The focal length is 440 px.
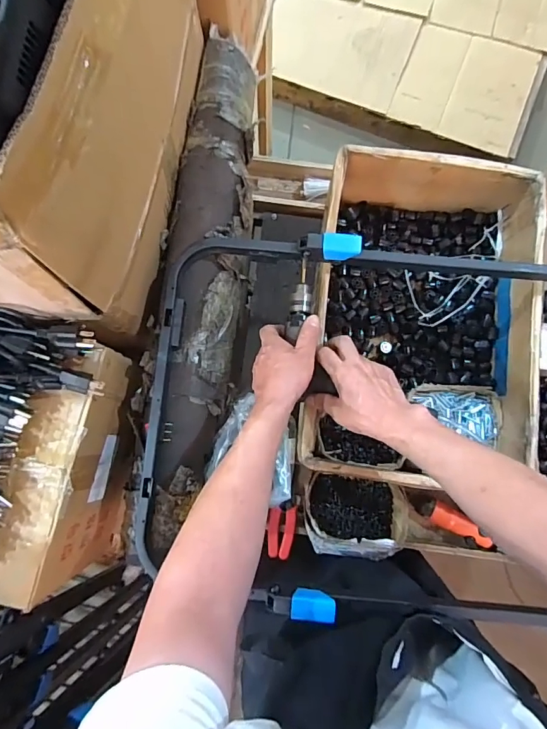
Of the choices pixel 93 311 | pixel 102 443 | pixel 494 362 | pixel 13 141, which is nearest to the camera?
pixel 13 141

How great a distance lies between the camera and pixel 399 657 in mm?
342

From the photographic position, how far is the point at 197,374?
2.130 feet

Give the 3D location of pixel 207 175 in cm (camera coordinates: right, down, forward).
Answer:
(-10.4, -29.7, 68.6)

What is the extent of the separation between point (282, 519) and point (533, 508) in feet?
1.56

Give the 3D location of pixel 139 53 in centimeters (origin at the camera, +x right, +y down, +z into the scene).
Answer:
(-14.6, -33.9, 47.7)

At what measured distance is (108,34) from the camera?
405mm

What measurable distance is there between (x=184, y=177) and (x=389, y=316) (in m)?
0.44

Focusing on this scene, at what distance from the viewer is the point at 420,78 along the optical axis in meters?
1.62

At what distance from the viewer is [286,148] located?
66.84 inches

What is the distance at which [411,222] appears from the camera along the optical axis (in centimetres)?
84.4

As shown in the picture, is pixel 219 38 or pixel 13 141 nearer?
pixel 13 141

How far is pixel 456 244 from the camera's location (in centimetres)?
84.0

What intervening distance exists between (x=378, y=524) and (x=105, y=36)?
0.78 meters

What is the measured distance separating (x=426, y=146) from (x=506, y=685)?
1740mm

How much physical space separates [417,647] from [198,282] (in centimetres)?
52.4

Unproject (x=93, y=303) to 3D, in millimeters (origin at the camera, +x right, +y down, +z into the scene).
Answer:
(-219, -74, 530)

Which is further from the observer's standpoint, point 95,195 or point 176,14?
point 176,14

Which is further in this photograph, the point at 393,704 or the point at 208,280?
the point at 208,280

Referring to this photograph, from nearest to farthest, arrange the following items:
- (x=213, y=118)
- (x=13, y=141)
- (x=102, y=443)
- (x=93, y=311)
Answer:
(x=13, y=141)
(x=93, y=311)
(x=102, y=443)
(x=213, y=118)

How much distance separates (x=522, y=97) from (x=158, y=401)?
1.78m

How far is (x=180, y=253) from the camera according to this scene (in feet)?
2.15

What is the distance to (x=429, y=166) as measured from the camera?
0.74m
